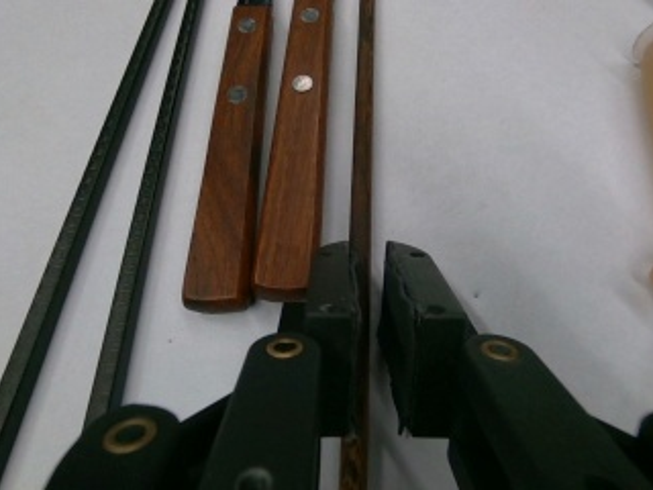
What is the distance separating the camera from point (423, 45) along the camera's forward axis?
0.463ft

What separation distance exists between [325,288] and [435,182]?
0.06m

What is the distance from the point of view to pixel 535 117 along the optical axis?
129mm

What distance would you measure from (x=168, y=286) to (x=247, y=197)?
0.03 meters

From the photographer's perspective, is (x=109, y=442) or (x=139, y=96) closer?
(x=109, y=442)

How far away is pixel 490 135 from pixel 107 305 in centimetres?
11.5

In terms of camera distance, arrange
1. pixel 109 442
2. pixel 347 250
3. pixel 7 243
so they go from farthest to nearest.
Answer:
1. pixel 7 243
2. pixel 347 250
3. pixel 109 442

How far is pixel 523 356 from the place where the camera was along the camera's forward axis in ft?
0.21

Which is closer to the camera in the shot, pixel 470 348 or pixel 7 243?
pixel 470 348

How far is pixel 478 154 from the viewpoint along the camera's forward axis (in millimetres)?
125

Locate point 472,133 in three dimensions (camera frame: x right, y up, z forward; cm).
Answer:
(4.2, 3.2, 12.8)

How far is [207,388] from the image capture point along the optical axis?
104mm

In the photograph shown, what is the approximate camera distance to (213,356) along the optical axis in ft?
0.35

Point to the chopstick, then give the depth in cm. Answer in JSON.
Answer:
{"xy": [362, 123], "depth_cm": 13.1}

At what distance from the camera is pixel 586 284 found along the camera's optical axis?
110 millimetres

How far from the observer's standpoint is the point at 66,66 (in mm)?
145

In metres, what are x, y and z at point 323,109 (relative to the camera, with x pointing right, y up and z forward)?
(-0.001, 0.038, 0.123)

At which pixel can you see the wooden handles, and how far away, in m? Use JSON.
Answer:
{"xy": [292, 154], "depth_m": 0.117}
